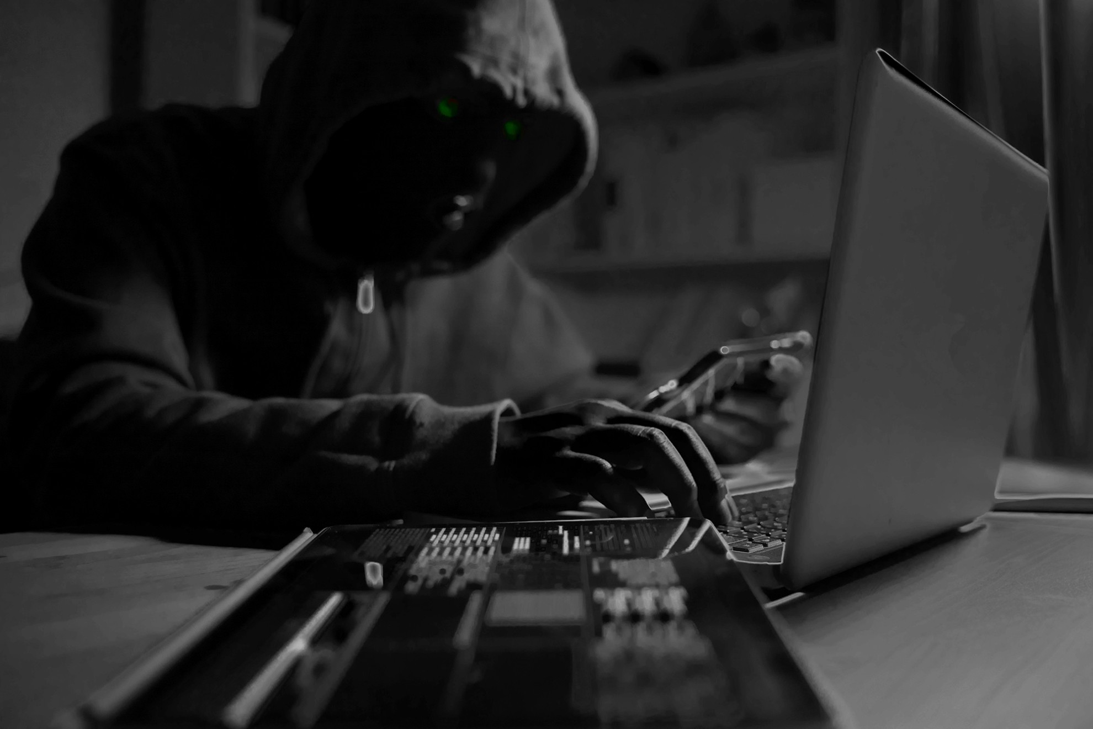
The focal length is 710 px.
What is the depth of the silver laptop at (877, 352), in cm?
40.6
